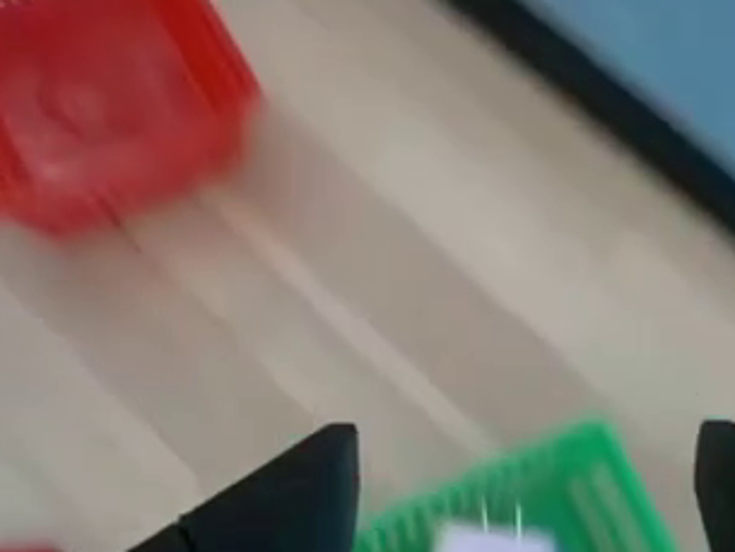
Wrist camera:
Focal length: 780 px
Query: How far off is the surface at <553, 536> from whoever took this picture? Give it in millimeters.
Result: Around 266 millimeters.
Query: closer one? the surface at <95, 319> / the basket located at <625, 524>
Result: The basket located at <625, 524>.
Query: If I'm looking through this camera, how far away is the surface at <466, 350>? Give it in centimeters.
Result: Around 33.9 centimeters.
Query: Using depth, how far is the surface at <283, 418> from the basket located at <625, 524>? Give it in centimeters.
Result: Around 14.4 centimeters.
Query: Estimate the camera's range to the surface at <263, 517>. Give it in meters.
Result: Around 0.076 meters.
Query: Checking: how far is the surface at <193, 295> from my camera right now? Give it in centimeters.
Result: Around 34.9 centimeters.
